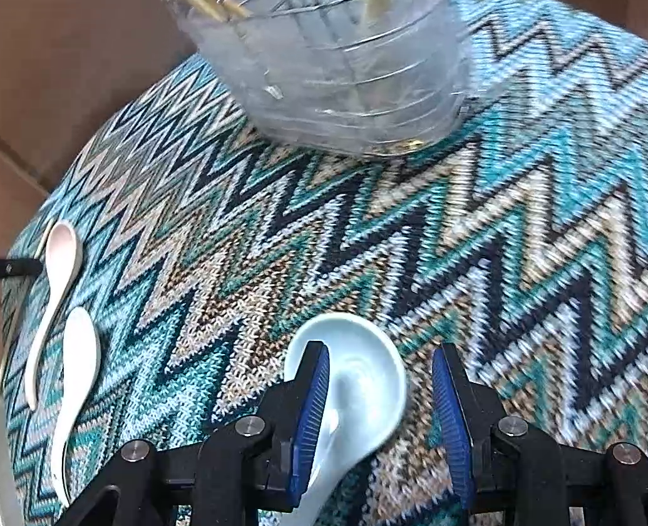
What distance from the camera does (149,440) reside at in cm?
17.2

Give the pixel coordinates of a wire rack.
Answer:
(334, 60)

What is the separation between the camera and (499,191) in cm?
16.0

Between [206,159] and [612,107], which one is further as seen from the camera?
[206,159]

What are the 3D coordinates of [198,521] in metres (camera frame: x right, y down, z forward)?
(-0.024, 0.045, 0.054)

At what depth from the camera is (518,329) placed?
0.429 feet

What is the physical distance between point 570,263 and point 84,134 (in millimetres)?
515

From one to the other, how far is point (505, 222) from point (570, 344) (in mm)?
60

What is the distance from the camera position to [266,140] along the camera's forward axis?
239 mm

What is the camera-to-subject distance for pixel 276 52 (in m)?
0.151

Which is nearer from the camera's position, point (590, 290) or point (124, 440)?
point (590, 290)

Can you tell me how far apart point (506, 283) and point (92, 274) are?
27.2 centimetres

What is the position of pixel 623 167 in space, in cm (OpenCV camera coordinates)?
(14.1, -4.6, 13.9)

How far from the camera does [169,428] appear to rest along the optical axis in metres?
0.170

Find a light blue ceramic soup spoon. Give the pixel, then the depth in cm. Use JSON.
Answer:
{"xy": [365, 392], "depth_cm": 13.0}

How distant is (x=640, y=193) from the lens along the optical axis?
13.0cm

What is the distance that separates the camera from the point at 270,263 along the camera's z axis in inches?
7.52

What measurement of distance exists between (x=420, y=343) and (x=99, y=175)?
335 mm

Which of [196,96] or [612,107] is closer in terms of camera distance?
[612,107]
